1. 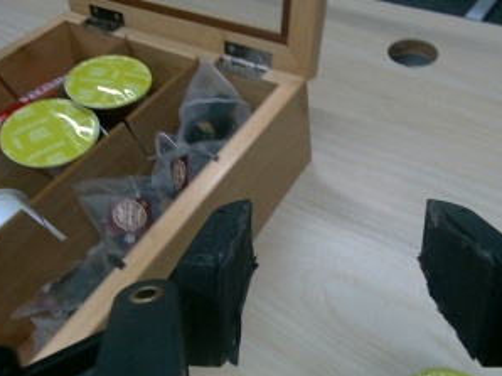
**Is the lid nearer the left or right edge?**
Left

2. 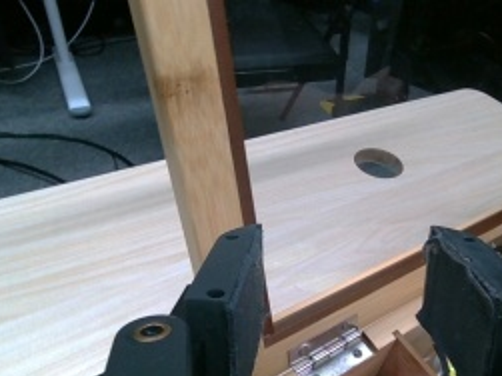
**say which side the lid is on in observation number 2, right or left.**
Right

